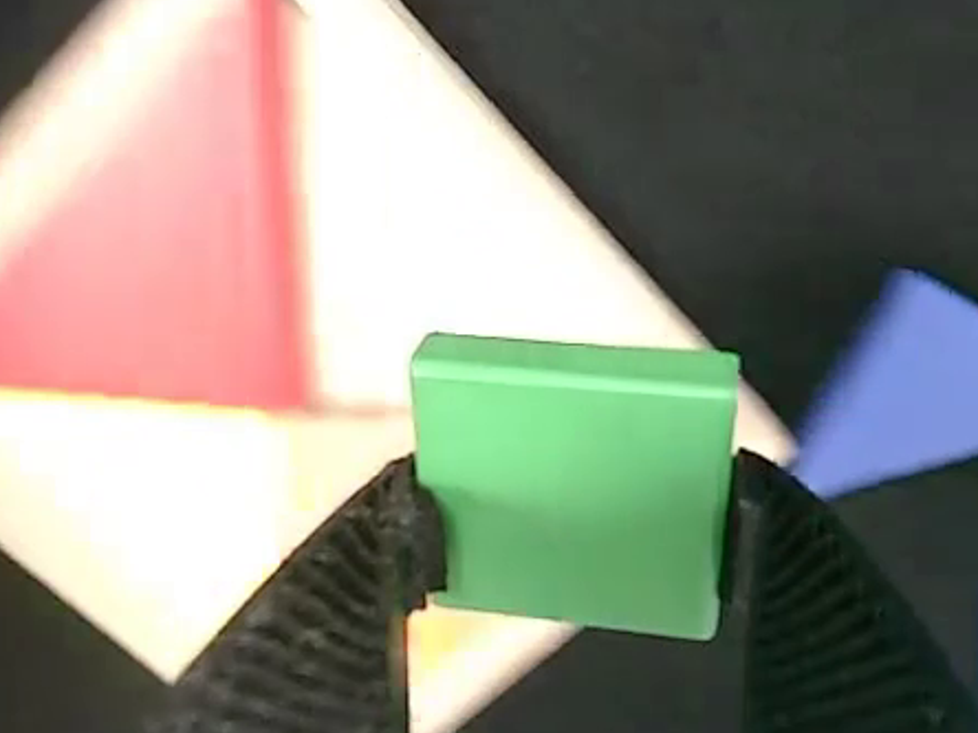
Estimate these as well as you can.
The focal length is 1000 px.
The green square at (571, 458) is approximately 3.7 cm in width.
